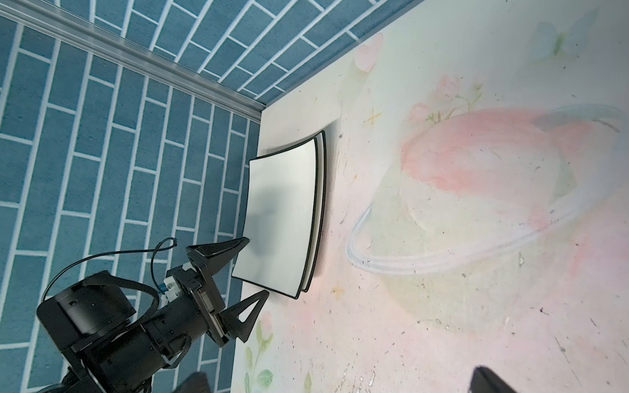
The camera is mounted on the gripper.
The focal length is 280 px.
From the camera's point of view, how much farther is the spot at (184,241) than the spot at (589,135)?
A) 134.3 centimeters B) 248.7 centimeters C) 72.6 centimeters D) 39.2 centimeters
D) 39.2 centimeters
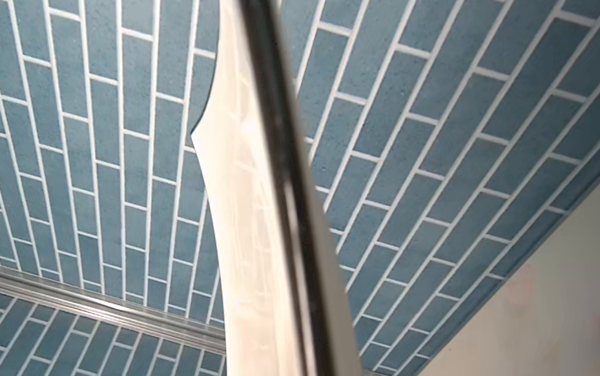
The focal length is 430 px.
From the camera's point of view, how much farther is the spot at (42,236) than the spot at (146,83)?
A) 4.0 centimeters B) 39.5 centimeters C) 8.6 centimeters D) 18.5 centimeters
D) 18.5 centimeters
